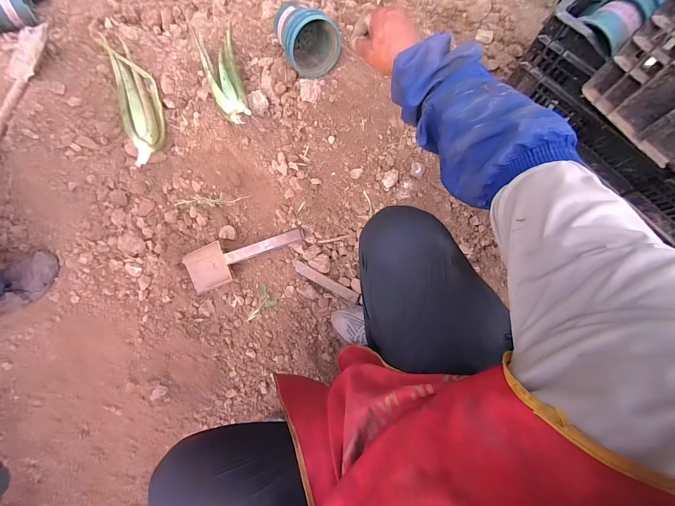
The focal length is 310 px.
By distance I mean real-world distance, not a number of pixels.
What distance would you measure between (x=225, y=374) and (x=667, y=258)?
2.312ft

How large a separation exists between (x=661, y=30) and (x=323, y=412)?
658mm

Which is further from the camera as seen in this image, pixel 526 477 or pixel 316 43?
pixel 316 43

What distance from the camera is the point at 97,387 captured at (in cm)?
67.9

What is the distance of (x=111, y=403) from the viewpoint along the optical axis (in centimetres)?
67.0

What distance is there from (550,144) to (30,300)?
1.006 metres

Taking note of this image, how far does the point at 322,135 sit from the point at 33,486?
3.076 feet

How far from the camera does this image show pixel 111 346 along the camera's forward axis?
0.697m

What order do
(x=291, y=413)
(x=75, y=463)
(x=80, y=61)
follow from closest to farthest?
(x=291, y=413), (x=75, y=463), (x=80, y=61)

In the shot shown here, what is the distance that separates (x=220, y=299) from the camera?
693 millimetres

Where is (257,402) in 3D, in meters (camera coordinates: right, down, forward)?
(-0.173, 0.326, 0.671)

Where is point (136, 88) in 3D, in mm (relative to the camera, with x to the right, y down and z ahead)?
(-438, -360, 672)

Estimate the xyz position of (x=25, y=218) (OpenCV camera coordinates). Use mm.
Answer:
(-735, -82, 726)

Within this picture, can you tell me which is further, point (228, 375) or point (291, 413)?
point (228, 375)

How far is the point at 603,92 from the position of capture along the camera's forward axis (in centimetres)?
46.9

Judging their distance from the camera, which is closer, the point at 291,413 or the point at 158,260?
the point at 291,413

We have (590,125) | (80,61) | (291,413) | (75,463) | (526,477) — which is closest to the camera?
(526,477)

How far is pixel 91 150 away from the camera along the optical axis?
70.7 cm

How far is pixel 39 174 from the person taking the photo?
26.05 inches

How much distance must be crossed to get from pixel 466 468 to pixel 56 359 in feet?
2.868

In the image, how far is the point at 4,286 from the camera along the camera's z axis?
2.171 feet

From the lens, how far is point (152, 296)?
27.58 inches

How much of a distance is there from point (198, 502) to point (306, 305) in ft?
1.253
